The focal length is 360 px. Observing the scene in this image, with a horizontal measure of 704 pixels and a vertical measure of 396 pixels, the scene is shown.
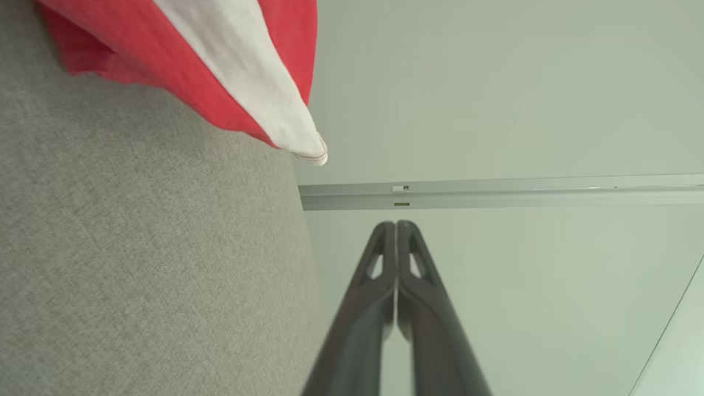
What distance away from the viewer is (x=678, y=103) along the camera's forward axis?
58.3 cm

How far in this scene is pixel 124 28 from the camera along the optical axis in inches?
4.79

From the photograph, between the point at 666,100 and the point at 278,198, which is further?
the point at 666,100

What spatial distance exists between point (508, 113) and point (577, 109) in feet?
0.407

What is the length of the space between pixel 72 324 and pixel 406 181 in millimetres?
666

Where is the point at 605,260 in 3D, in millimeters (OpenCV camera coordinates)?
(590, 144, 773)

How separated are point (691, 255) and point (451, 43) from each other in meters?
0.723

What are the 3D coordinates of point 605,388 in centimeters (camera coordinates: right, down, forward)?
(73.9, 55.6, 94.2)

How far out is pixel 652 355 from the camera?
872 mm

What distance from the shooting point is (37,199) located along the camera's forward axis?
149 mm

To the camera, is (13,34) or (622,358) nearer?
(13,34)

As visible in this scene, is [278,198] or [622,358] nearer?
[278,198]

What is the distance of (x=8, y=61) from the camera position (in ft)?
0.459

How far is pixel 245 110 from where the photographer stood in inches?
6.46

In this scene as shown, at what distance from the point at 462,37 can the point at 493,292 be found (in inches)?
23.88

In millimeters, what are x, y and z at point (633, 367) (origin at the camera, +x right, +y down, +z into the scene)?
(789, 476, 899)

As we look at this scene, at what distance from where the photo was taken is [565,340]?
0.887 m

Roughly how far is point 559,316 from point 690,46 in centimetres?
64.4

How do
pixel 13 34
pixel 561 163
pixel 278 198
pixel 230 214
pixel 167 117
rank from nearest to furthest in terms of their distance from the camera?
pixel 13 34 → pixel 167 117 → pixel 230 214 → pixel 278 198 → pixel 561 163

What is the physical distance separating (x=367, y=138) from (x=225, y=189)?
486 mm

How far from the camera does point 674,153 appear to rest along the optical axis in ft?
2.055

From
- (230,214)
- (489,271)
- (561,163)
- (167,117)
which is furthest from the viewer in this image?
(489,271)

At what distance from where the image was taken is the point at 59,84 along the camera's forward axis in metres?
0.159
